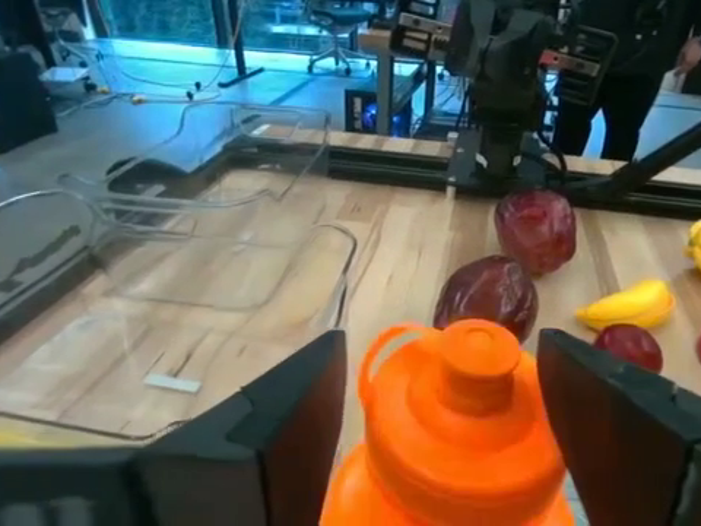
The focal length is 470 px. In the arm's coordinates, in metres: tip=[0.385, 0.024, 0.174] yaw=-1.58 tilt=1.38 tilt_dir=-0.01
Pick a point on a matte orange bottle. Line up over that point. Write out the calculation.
Matte orange bottle: at (454, 465)
Where the gripper would land: (448, 350)
Error right in the picture ≈ 0.000 m
Error up in the picture ≈ -0.025 m
Picture right, in the arm's axes = (cos(yaw), sin(yaw)) = (cos(-1.58), sin(-1.58)) = (-0.009, -1.000)
Picture up, in the arm's axes = (-sin(yaw), cos(yaw)) = (1.000, -0.009)
Move = error right · picture right + error up · picture up = 0.000 · (-0.009, -1.000) + (-0.025) · (1.000, -0.009) = (-0.025, 0.000) m
Goal = tip + move = (0.385, 0.024) + (-0.025, 0.000) = (0.360, 0.024) m
Length of the move = √((-0.025)² + 0.000²) = 0.025 m
Lined up before moving (within 0.02 m)? 0.025 ≥ 0.02, so no
